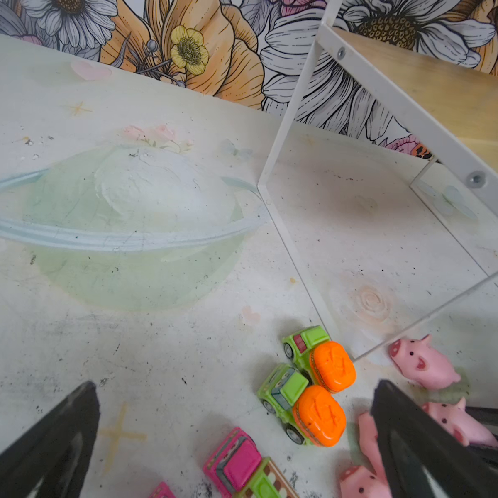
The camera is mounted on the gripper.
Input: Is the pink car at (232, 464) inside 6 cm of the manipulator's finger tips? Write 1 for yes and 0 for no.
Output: 0
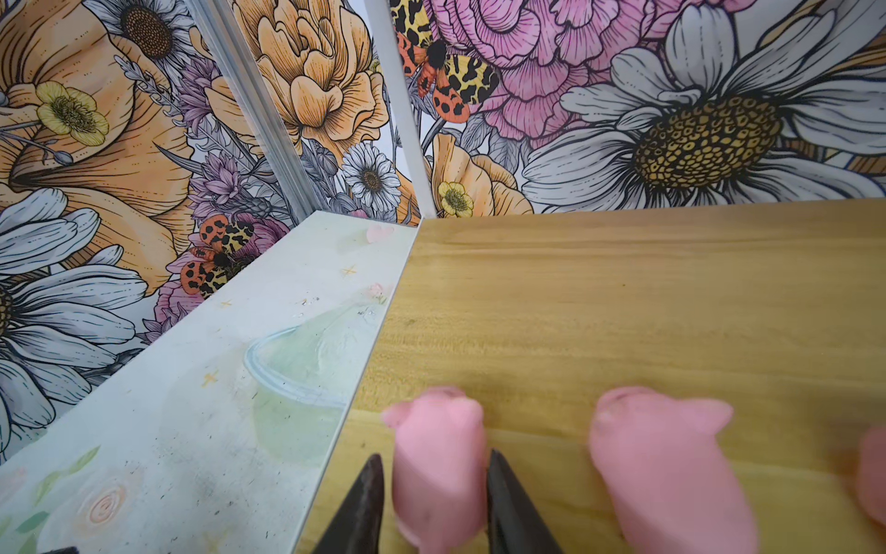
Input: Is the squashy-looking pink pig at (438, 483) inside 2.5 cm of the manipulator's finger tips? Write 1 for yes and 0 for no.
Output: 1
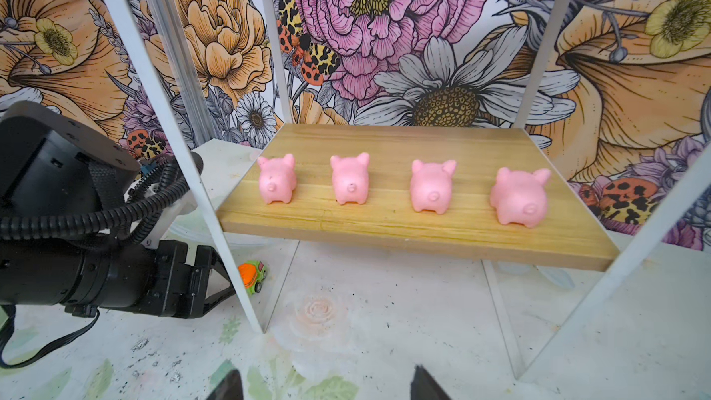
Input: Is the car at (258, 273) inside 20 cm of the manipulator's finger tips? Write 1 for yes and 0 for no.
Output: 0
